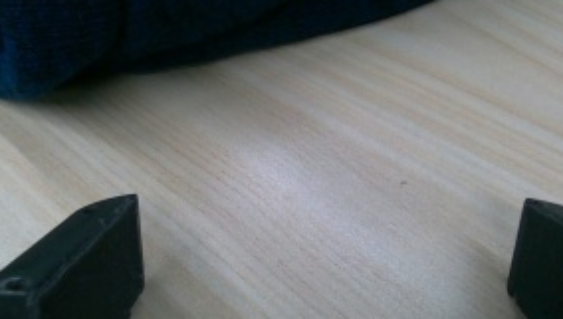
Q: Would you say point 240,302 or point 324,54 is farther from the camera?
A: point 324,54
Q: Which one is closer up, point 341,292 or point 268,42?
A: point 341,292
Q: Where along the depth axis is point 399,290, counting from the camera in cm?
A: 10 cm
